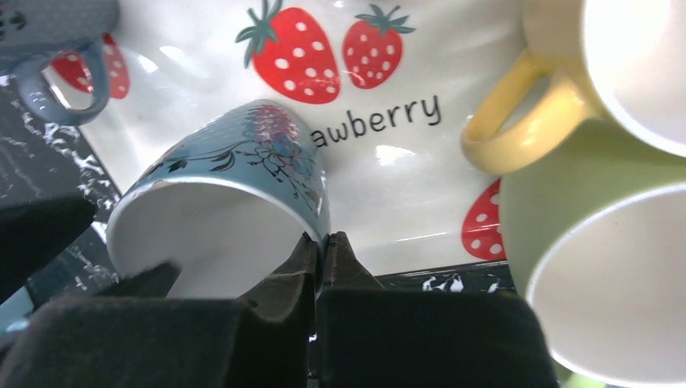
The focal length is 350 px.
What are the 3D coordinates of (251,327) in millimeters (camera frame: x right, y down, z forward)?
(-11, 16, 43)

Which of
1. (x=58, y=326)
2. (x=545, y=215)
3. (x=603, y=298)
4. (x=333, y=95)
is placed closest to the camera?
(x=58, y=326)

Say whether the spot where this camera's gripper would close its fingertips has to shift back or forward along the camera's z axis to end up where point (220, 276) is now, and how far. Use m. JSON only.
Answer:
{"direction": "forward", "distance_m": 0.019}

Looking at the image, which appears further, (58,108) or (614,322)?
(58,108)

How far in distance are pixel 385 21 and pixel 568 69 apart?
0.11 meters

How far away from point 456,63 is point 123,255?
176 mm

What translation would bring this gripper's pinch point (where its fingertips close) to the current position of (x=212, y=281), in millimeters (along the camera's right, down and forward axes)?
(-54, 22, 16)

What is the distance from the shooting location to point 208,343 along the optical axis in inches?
1.36

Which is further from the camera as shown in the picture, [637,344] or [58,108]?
[58,108]

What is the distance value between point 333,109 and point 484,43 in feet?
0.28

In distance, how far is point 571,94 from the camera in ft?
0.31

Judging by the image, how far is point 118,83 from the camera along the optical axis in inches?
8.89

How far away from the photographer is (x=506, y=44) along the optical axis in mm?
172

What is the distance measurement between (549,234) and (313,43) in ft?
0.49

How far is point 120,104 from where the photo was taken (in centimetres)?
23.3

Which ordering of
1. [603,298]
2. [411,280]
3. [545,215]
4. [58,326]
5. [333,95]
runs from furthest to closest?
[411,280] > [333,95] > [603,298] > [545,215] > [58,326]

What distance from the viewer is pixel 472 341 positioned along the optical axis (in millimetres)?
31

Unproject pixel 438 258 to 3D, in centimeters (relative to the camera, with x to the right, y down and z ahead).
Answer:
(6.4, 4.1, 23.6)

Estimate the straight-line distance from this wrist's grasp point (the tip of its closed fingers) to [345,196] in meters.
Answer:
0.08

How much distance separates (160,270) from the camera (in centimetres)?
13.1

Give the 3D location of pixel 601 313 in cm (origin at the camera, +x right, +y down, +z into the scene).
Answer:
(10.5, 4.7, 14.1)

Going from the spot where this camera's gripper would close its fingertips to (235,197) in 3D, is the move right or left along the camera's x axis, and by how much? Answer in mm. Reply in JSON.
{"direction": "left", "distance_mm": 47}

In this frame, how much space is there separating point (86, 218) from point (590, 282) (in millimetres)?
221

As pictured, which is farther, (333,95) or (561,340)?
(333,95)

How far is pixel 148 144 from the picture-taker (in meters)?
0.24

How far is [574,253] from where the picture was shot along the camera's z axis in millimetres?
174

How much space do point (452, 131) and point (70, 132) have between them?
270mm
